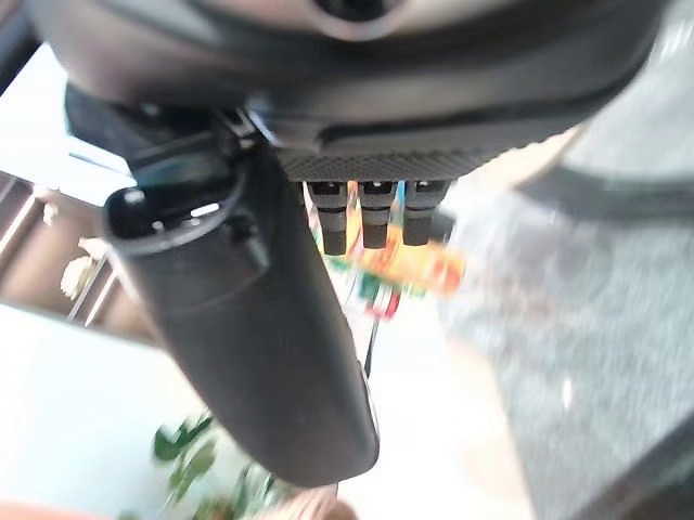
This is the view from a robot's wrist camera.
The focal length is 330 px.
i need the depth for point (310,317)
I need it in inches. 2.9 in
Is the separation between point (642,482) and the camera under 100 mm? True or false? false
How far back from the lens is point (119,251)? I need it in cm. 5.5 cm
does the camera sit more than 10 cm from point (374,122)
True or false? false
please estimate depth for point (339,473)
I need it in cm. 10.8 cm
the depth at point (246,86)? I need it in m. 0.047 m
